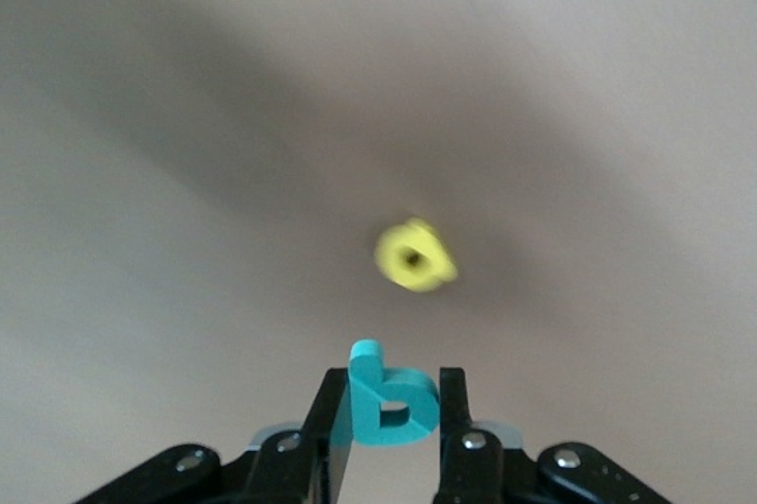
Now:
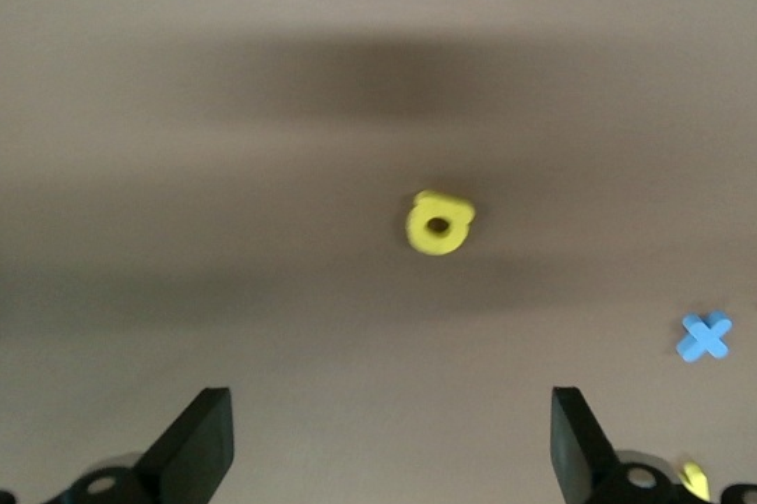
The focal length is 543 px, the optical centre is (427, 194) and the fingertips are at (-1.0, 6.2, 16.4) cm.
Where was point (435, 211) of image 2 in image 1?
[420, 246]
